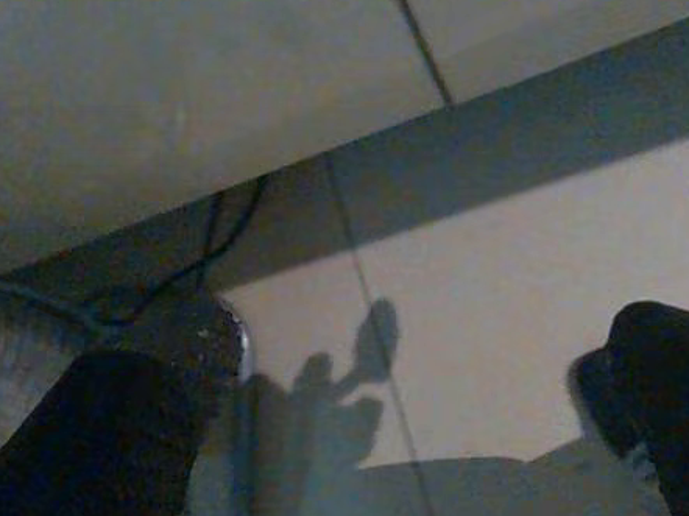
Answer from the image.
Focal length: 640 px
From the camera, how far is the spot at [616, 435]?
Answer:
Looks like 0.58 m.
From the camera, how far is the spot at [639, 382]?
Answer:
Looks like 0.09 m.
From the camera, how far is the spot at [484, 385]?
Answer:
Looks like 0.63 m.
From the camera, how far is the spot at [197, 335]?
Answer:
Looks like 0.09 m.
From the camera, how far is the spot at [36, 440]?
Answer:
Looks like 0.07 m.
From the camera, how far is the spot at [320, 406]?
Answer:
Looks like 0.68 m.
